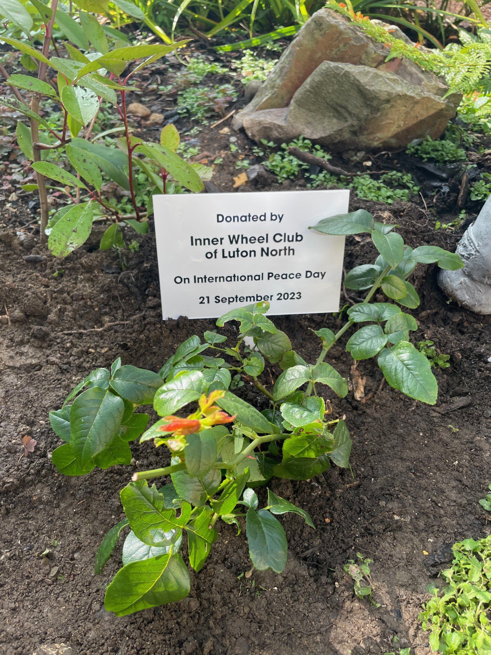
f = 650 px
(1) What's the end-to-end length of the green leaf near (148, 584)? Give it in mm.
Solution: about 70 millimetres
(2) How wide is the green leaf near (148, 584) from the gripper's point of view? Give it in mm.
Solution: about 37 millimetres
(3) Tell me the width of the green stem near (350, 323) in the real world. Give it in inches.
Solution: about 0.2 inches
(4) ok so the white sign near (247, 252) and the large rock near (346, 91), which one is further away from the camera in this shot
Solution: the large rock
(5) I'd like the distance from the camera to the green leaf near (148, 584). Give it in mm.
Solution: about 507 millimetres
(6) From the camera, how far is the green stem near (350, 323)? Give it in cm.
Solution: about 66.8 centimetres
